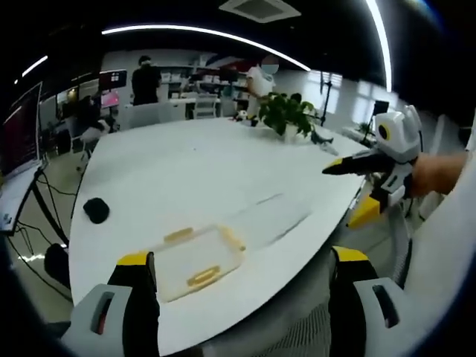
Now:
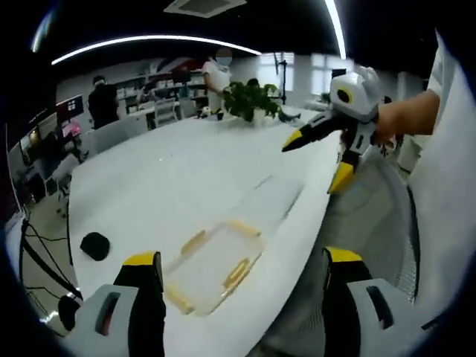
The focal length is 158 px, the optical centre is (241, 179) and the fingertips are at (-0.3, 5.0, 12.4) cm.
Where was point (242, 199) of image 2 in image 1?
[242, 210]
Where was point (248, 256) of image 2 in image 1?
[221, 265]
